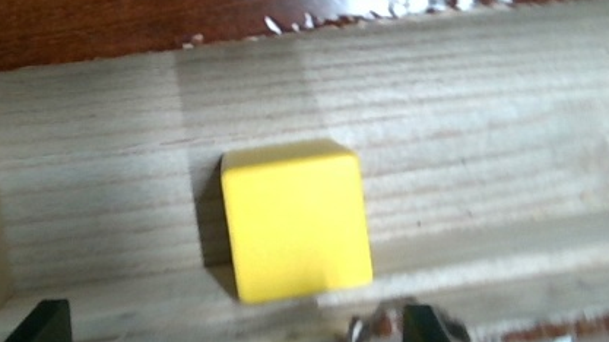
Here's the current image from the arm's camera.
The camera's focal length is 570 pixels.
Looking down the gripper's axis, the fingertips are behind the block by 4.8 cm.
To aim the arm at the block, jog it 1.7 cm to the right and 2.3 cm up.
